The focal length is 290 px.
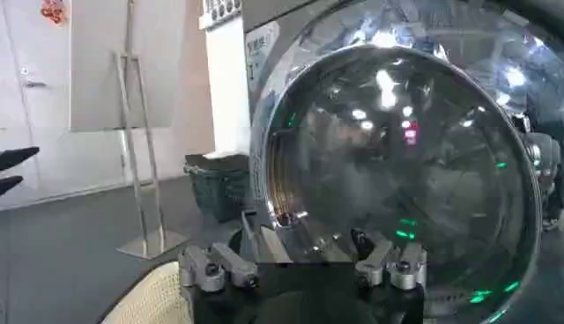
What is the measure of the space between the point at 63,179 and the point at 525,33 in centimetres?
358.8

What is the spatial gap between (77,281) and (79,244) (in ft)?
1.67

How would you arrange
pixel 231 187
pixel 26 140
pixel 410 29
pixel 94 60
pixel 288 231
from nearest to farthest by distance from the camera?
1. pixel 410 29
2. pixel 288 231
3. pixel 94 60
4. pixel 231 187
5. pixel 26 140

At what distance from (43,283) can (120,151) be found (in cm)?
206.4

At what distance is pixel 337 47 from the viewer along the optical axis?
45.8cm

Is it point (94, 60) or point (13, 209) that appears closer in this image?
point (94, 60)

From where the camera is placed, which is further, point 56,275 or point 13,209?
point 13,209

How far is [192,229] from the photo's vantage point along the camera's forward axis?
1.92m

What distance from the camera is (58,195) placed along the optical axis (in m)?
2.88

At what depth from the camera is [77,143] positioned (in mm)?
2910

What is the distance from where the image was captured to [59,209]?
2.52 m

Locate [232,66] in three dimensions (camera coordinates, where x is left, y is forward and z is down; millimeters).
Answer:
(376, 2051, -713)

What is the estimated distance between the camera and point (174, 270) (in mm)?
1006

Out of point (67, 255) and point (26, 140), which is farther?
point (26, 140)

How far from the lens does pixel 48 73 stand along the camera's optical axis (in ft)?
8.79

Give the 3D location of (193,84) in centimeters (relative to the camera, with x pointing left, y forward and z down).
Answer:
(110.4, 348.4, -100.1)

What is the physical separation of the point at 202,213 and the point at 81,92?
1161 mm

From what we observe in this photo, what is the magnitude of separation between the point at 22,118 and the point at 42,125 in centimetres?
14.9

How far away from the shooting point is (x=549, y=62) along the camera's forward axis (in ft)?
0.95

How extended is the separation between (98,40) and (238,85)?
891 mm

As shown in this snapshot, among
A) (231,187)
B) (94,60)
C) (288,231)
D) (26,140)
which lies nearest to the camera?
(288,231)

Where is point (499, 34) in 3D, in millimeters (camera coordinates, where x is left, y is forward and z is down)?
(-230, 311, -143)

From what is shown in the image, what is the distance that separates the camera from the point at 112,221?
7.122ft
